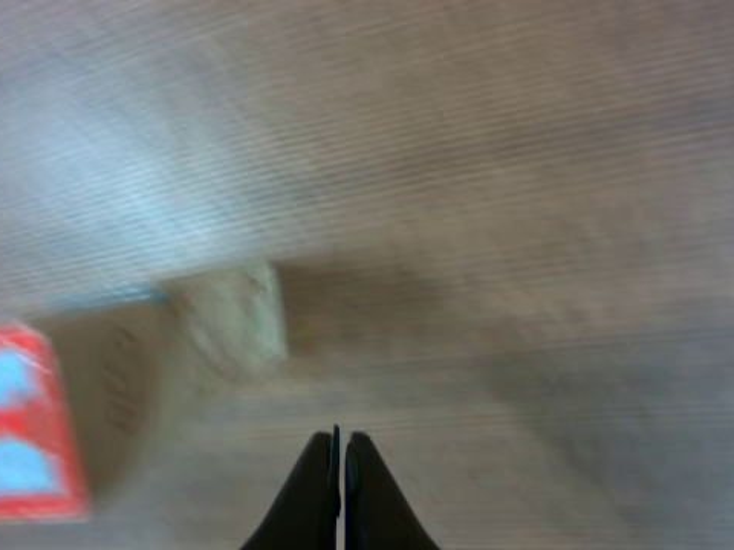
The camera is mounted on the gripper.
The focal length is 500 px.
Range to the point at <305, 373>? 6.3 in
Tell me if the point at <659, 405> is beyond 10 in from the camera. no
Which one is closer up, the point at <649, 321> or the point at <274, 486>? the point at <649, 321>
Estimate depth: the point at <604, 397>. 5.7 in
